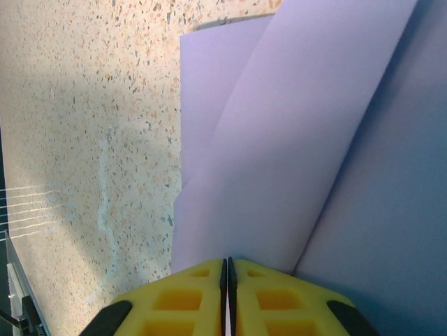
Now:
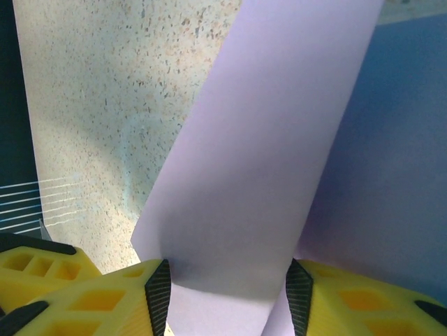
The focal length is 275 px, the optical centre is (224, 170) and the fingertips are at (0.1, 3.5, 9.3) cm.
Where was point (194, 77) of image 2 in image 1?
[164, 68]
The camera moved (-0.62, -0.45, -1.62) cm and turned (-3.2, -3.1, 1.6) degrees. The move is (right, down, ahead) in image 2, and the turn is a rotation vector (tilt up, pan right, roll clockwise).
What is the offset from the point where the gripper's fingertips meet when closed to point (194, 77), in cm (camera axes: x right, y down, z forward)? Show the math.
Match in image 1: (164, 68)
Lens distortion: small
With the camera's turn undone = (164, 68) rotated by (3.2, 3.1, -1.6) degrees = (175, 53)
Parallax in y = 53 - 77 = -24 px
Pixels from centre = 53 - 170 = -117 px
Depth = (focal length * move down - pixels from centre * move ahead) / parallax = (275 * (-0.45) - (-117) * (-1.62)) / (-24) = (-123.75 - 189.54) / (-24) = -313.29 / (-24) = 13.1 cm
Right of the camera = (x - centre x) * depth / focal length = (194 - 224) * 13.1 / 275 = -1.4 cm
Down from the camera = (y - centre y) * depth / focal length = (77 - 170) * 13.1 / 275 = -4.4 cm
From the fingertips = (right, down, depth) - fingertips = (-1.4, -4.4, 13.1) - (0.1, 3.5, 9.3) = (-1.5, -7.9, 3.8) cm
Between the fingers? no
